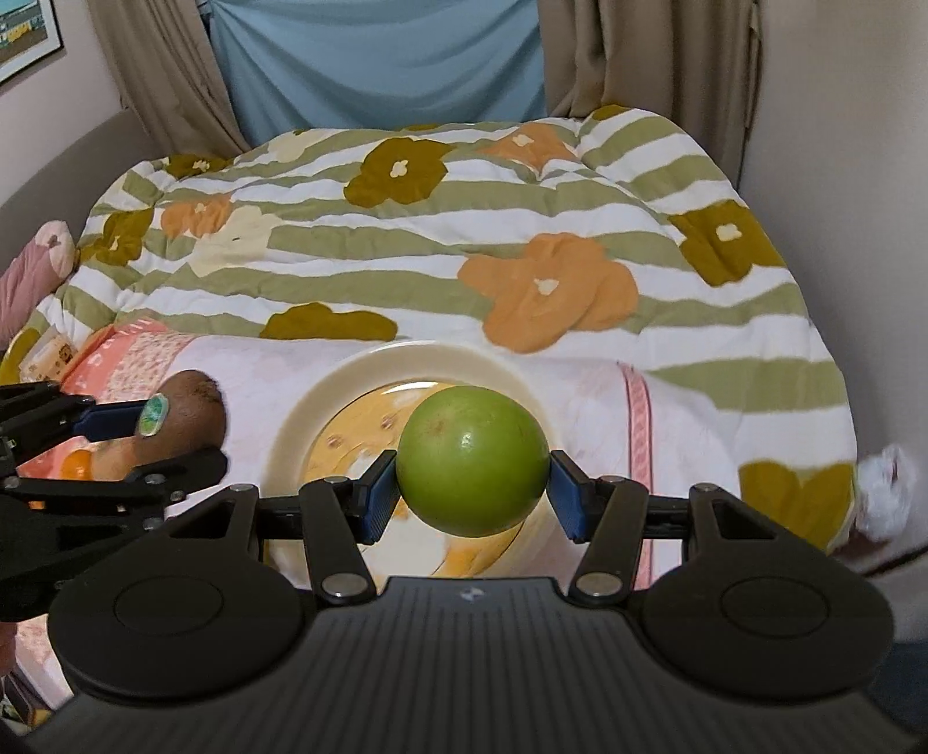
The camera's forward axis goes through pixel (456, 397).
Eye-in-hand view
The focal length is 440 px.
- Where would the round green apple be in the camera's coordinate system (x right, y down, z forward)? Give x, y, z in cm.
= (0.1, 2.8, 11.3)
